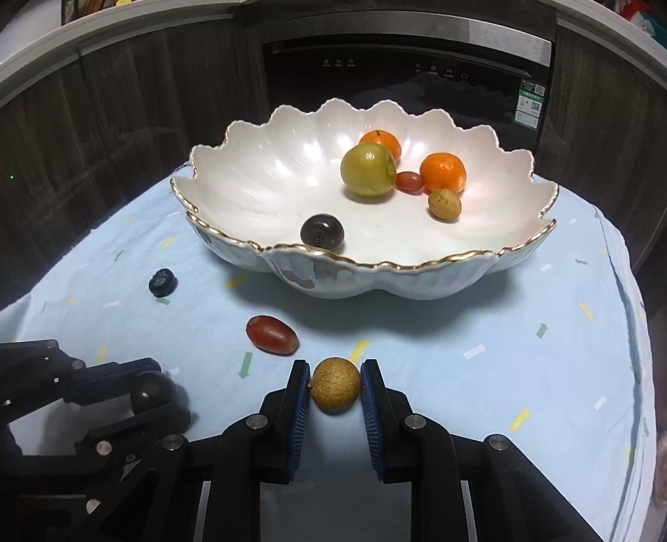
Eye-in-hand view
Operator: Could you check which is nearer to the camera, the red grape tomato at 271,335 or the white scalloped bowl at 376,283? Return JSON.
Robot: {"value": "white scalloped bowl"}
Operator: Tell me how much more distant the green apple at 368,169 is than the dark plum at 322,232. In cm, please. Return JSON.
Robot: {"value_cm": 3.4}
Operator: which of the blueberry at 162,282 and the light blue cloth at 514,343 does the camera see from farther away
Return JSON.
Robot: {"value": "blueberry"}
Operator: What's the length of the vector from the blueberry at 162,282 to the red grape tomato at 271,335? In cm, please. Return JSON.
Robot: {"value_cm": 10.1}
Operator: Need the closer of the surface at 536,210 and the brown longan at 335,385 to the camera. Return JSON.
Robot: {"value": "brown longan at 335,385"}
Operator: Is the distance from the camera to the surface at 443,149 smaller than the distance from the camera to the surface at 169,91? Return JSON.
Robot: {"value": true}
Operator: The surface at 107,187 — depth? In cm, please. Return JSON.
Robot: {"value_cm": 37.1}
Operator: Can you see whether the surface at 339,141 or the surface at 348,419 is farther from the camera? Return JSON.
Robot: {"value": "surface at 339,141"}
